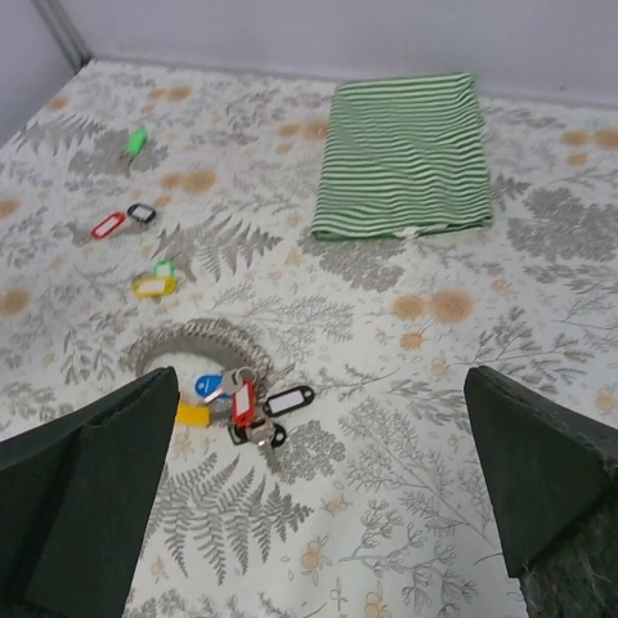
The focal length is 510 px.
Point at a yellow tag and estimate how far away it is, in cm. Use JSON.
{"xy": [153, 286], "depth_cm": 55.6}
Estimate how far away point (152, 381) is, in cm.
13.0
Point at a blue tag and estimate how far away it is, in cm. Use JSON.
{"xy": [207, 385], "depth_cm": 48.2}
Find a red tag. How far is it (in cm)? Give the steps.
Location: (112, 222)
Edge pixels: (94, 237), (122, 213)
Apparent size = √((122 − 94)² + (237 − 213)²) = 37 px
Physical size ≈ 4.6 cm
Depth = focal length × physical size / apparent size = 510 × 4.6 / 37 = 63.4 cm
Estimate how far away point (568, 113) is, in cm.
61.8
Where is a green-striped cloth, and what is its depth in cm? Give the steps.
Location: (404, 174)
Edge pixels: (323, 164), (482, 151)
Apparent size = √((482 − 323)² + (164 − 151)²) = 160 px
Physical size ≈ 18.8 cm
Depth = focal length × physical size / apparent size = 510 × 18.8 / 160 = 59.9 cm
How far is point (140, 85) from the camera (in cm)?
80.7
